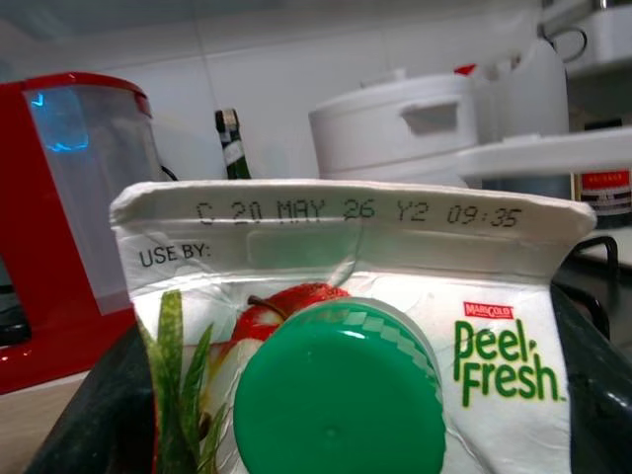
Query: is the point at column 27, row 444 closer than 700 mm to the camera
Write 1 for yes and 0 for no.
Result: 1
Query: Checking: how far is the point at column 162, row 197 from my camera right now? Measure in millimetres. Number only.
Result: 61
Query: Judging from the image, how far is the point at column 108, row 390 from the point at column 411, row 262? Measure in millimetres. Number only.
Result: 53
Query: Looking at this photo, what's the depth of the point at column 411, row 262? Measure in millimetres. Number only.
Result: 71
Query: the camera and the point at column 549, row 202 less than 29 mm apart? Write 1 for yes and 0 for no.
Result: 0
